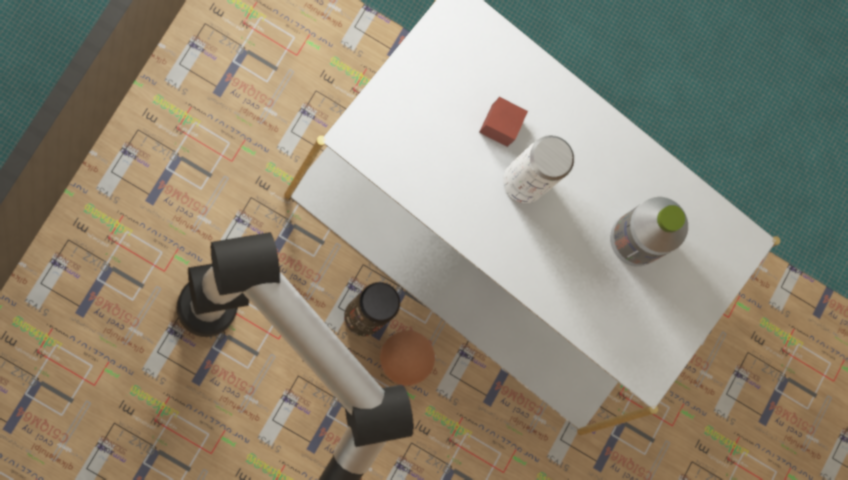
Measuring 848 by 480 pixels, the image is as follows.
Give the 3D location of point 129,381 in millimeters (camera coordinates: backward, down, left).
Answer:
(-2429, 183, 380)

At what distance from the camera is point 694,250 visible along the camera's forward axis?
89.75 inches

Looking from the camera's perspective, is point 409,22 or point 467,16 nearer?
point 467,16

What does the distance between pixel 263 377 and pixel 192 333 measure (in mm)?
109

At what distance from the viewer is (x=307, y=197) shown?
251.4 cm

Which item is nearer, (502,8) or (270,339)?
(270,339)

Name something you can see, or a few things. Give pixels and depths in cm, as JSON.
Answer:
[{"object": "can", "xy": [372, 309], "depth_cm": 237.2}]

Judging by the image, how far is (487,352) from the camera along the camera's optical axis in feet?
8.28

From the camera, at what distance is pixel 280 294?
6.631ft

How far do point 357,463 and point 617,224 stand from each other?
0.43 m

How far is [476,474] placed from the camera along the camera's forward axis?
249.6 cm

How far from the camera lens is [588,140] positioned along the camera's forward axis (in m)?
2.28

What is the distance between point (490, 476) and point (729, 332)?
0.40 metres

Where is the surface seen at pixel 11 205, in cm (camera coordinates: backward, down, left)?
(-204.2, -3.7, 44.8)

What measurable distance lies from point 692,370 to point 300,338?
744 millimetres

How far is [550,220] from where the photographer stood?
2251 mm

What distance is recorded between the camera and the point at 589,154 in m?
2.28

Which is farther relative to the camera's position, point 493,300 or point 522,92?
point 493,300
